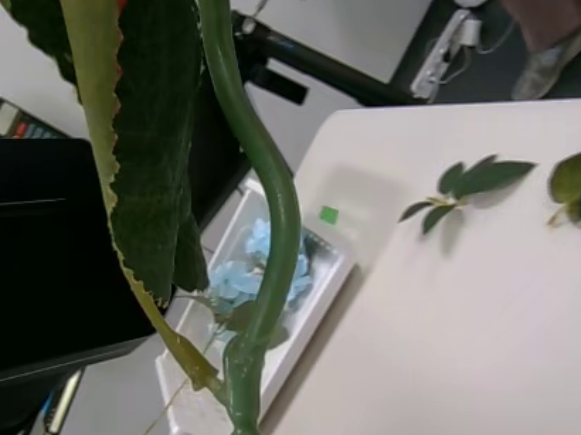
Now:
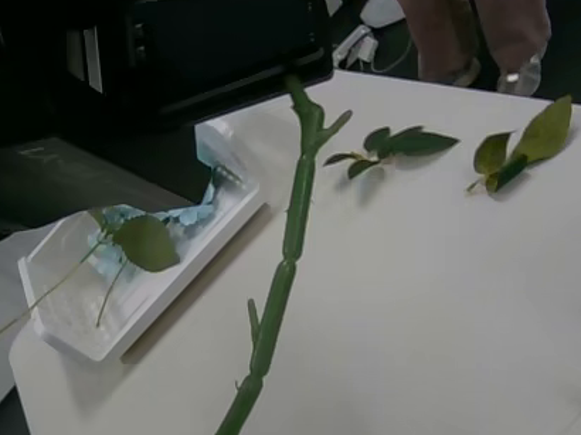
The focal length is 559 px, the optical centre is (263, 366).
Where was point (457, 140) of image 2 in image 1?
[533, 165]
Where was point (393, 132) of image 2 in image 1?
[466, 167]
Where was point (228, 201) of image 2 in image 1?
[323, 269]
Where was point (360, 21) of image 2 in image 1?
[456, 6]
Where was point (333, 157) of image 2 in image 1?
[410, 209]
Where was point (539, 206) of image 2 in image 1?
out of view
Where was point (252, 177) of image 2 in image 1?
[335, 246]
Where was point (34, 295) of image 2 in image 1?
[169, 393]
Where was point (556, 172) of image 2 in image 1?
out of view
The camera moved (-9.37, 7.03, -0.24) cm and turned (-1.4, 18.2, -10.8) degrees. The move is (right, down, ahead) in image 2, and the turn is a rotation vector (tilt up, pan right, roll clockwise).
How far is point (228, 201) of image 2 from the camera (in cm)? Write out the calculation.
Match in image 1: (323, 269)
Lens distortion: small
Without the rotation = (323, 269) rotated by (1.4, -18.2, 10.8) degrees = (163, 250)
Disparity in x = 163 - 228 = -65 px
Pixels from centre = 163 - 263 = -100 px
Depth = (focal length * move right - pixels from centre * move ahead) / disparity = (559 * (-9.37) - (-100) * (-0.24)) / (-65) = (-5237.83 - 24) / (-65) = -5261.83 / (-65) = 81.0 cm
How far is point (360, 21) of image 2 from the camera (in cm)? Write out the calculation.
Match in image 1: (456, 6)
Lens distortion: too large to triangulate
Estimated depth ≈ 236.4 cm
